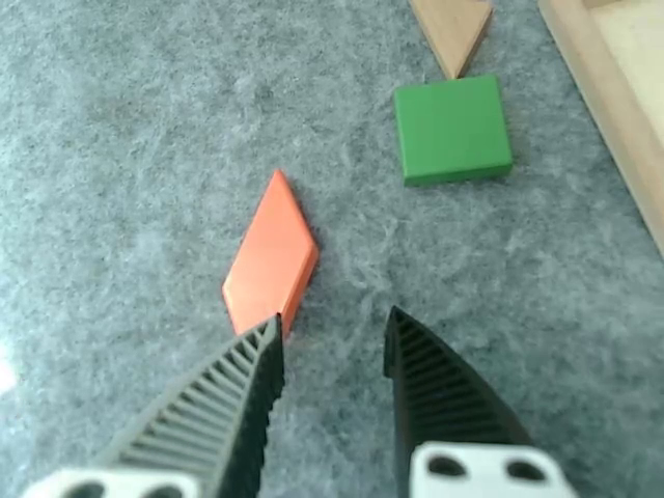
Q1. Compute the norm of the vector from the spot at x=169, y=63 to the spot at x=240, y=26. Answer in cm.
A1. The distance is about 3.1 cm.

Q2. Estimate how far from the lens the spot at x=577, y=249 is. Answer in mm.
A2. The spot at x=577, y=249 sits about 139 mm away.

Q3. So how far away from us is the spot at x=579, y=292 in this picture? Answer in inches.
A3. It's roughly 5.3 in from the lens.

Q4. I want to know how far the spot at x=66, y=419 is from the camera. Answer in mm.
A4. Estimated at 149 mm.

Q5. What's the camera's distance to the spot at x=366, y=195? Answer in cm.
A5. It's 15.3 cm away.

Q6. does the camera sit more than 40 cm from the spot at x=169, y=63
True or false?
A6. false

